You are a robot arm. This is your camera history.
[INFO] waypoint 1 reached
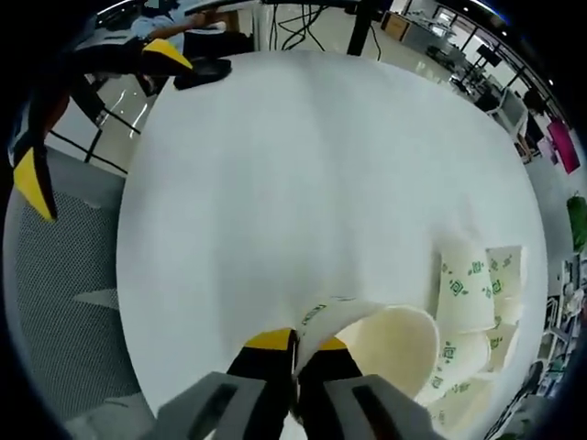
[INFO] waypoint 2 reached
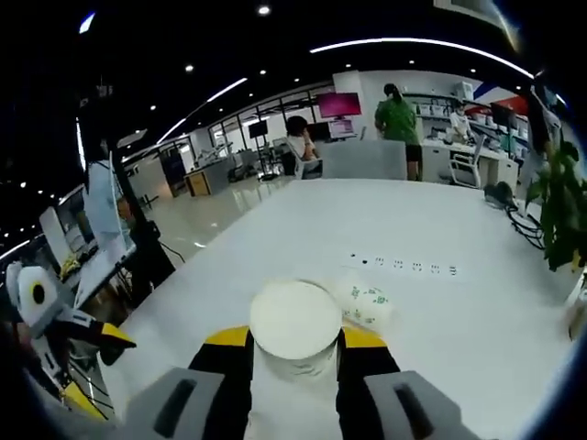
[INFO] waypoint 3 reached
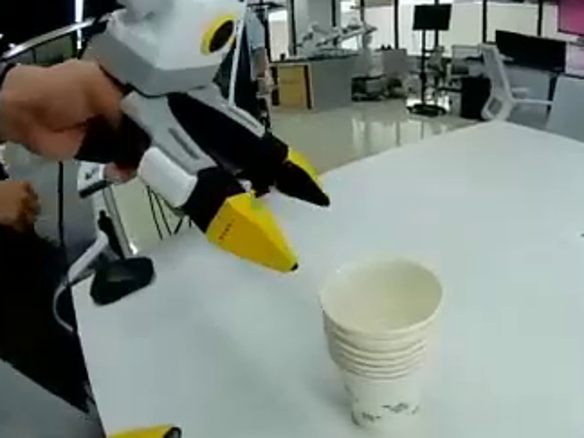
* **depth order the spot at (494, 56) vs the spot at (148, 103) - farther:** the spot at (494, 56)
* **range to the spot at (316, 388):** 29.6 centimeters
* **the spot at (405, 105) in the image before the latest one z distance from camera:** 144.0 centimeters
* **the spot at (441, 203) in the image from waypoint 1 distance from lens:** 17.9 centimeters
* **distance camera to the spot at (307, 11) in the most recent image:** 549.8 centimeters
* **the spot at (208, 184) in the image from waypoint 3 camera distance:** 19.7 centimeters
